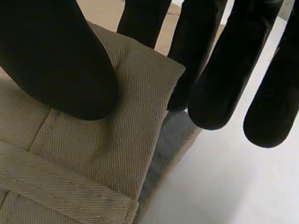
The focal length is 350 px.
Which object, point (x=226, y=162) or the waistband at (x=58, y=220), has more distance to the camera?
point (x=226, y=162)
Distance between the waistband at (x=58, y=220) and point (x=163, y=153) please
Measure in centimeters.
11 cm
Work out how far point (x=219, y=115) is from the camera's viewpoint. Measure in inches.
5 in
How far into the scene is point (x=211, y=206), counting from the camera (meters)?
0.20 m
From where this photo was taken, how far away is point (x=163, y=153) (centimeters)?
22 cm
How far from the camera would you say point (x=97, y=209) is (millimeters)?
115 mm
